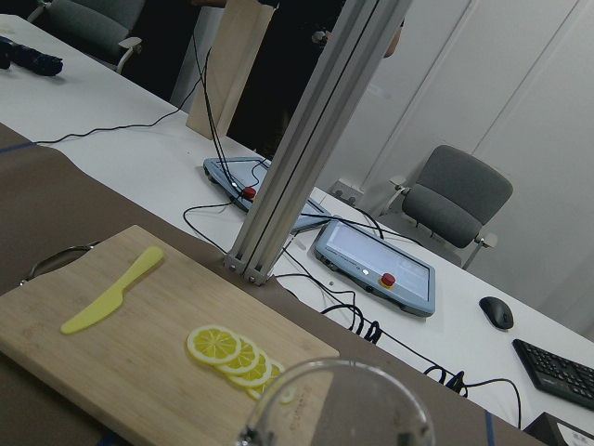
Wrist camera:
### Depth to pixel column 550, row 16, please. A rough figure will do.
Roughly 198 cm.

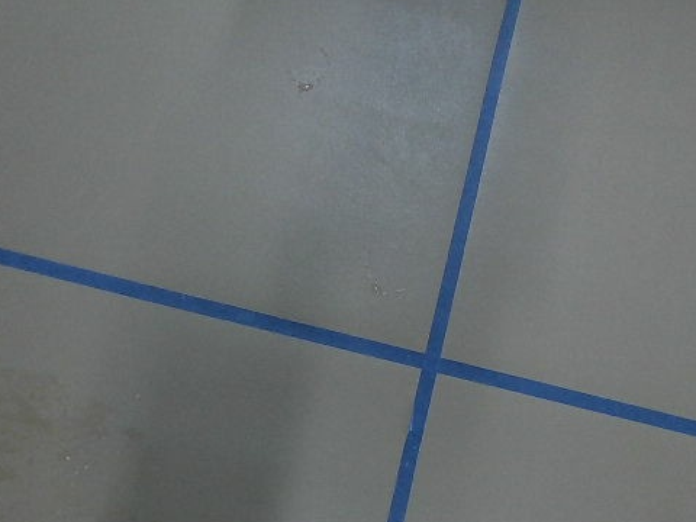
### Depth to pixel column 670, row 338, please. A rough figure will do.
Roughly 43 cm.

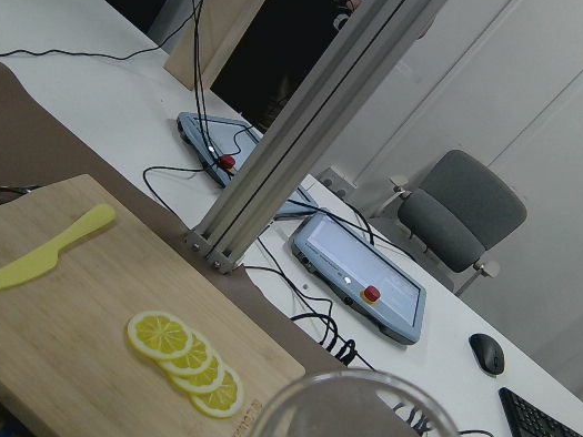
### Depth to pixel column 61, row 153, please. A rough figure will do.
Roughly 60 cm.

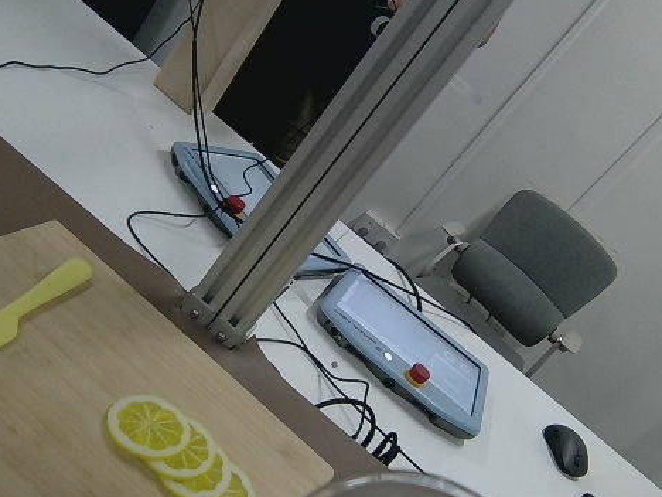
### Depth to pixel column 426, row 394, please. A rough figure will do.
Roughly 93 cm.

